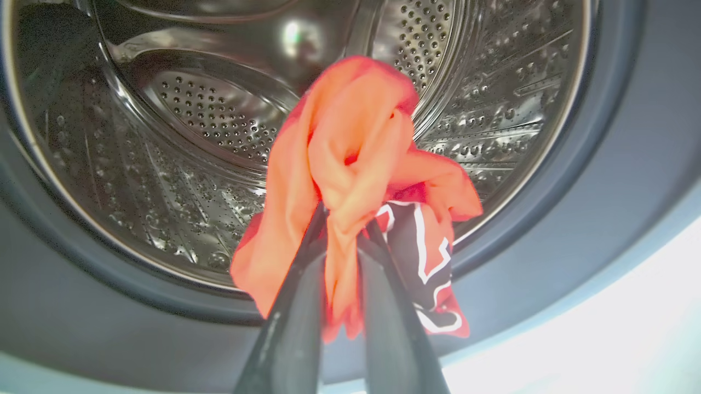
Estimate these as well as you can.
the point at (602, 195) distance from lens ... 0.17 m
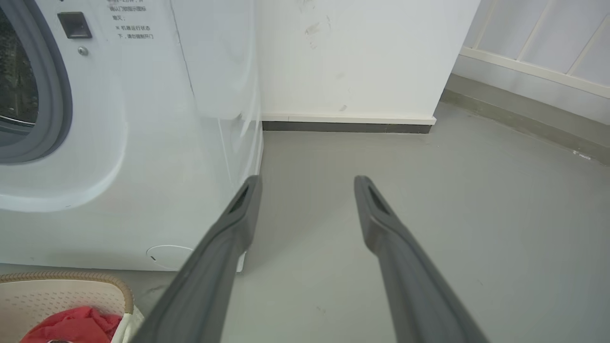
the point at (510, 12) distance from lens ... 1.05 m
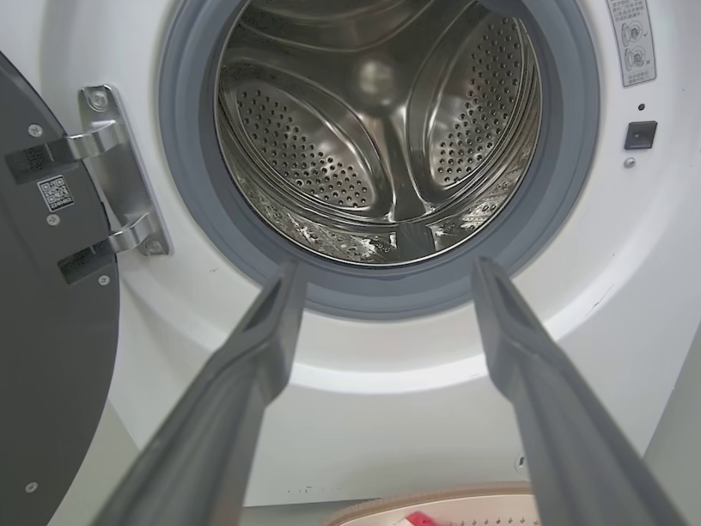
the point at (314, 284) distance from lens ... 0.41 m
